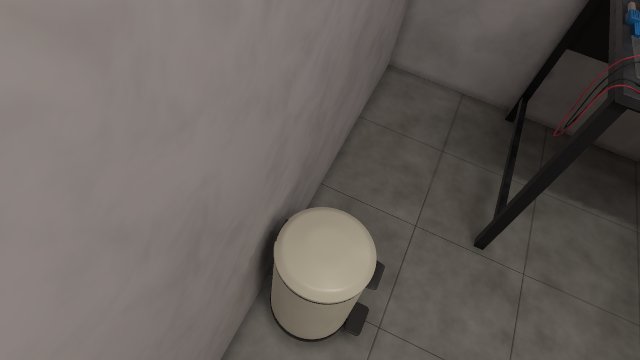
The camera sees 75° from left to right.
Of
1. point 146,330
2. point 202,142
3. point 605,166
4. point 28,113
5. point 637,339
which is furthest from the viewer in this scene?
point 605,166

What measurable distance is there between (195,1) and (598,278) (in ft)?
5.354

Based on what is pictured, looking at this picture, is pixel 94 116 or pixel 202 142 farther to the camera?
pixel 202 142

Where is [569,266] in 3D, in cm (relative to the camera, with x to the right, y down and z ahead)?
(89.0, 30.9, 148.1)

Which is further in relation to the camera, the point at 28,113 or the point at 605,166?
the point at 605,166

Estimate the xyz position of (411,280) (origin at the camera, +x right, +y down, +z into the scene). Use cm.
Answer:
(30.3, 33.3, 137.3)

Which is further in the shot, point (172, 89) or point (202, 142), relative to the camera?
point (202, 142)

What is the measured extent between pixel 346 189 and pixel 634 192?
4.006ft

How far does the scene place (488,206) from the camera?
1.588m

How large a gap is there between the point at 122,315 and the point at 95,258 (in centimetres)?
13.5

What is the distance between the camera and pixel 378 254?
1.413m

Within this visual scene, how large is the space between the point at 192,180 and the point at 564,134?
6.125ft

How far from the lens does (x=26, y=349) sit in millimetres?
351

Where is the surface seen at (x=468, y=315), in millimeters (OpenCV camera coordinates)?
(476, 434, 1329)

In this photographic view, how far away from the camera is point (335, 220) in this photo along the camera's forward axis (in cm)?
102.6

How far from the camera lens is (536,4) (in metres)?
1.542

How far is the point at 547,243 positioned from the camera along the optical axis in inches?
60.04

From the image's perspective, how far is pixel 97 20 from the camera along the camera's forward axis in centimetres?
27.7

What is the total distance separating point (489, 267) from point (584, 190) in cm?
61.6

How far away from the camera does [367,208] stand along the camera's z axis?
4.967 ft

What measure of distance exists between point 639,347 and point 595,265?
0.283 metres

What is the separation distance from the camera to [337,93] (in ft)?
3.745

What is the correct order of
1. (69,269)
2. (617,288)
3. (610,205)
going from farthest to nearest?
(610,205), (617,288), (69,269)
